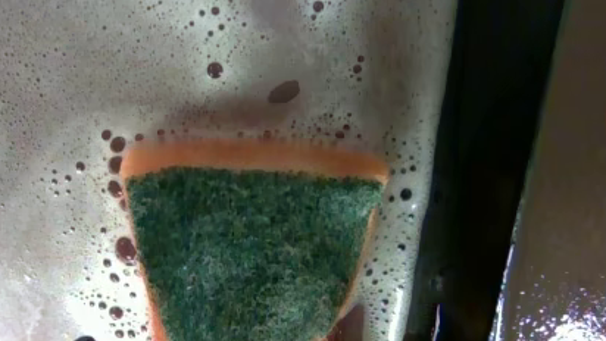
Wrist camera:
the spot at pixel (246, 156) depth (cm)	10
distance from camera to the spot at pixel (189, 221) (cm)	9
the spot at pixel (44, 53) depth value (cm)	10
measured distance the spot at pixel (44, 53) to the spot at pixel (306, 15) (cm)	6
